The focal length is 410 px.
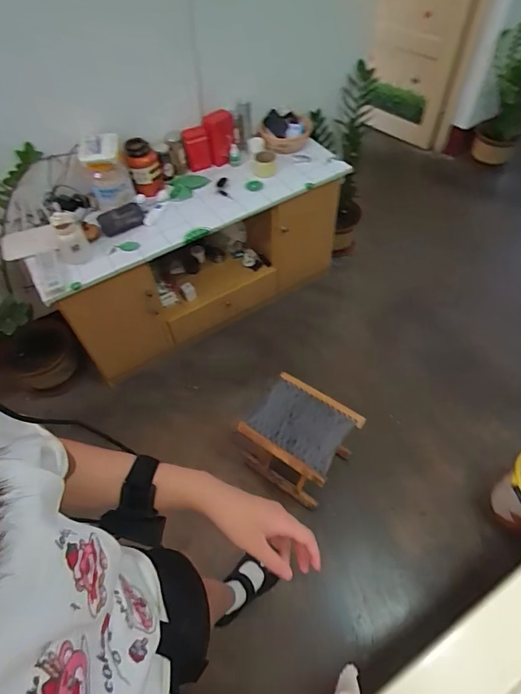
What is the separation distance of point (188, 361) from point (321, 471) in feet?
2.344

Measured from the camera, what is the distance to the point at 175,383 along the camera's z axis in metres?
1.647

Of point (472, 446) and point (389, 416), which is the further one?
point (389, 416)

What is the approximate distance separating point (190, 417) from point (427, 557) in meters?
0.961

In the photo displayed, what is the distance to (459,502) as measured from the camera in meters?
1.352

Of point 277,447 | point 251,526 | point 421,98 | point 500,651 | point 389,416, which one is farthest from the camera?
point 421,98

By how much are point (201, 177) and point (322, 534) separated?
130.3cm

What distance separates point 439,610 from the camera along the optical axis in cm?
121.3

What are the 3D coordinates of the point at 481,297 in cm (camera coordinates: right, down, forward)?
(93.4, -20.8, 174.9)

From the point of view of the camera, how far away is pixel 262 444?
1.213 meters

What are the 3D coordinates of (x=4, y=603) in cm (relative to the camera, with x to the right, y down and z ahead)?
(-13.3, 13.3, 21.4)

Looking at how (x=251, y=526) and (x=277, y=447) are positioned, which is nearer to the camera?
(x=251, y=526)

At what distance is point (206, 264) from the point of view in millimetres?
1724

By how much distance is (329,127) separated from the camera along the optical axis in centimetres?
170.5

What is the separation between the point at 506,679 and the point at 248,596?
64.0 centimetres

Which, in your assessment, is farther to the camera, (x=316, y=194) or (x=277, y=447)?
(x=316, y=194)

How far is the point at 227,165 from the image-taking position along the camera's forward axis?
1530 millimetres

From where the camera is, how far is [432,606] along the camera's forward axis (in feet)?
4.010

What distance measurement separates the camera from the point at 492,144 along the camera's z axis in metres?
2.214

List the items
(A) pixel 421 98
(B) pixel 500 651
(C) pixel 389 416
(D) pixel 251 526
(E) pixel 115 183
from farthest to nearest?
(A) pixel 421 98
(C) pixel 389 416
(E) pixel 115 183
(B) pixel 500 651
(D) pixel 251 526

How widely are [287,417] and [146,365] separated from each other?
0.668 meters

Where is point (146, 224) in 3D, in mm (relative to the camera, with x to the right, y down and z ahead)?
(-376, -405, 1362)

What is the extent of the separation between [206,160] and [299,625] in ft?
5.169
